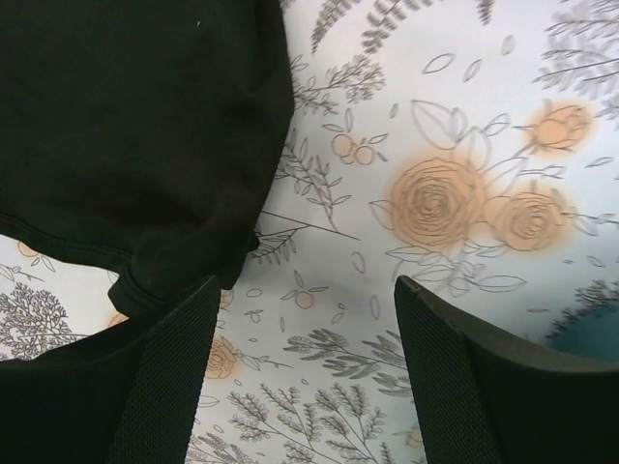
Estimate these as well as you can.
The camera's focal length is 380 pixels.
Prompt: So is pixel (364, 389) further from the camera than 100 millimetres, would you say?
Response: yes

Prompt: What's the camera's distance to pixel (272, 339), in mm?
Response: 198

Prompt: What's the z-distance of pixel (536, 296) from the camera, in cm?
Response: 17.3

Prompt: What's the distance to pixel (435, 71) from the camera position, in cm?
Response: 15.2

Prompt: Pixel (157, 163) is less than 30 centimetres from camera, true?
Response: yes

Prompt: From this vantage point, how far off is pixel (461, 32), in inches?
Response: 5.8

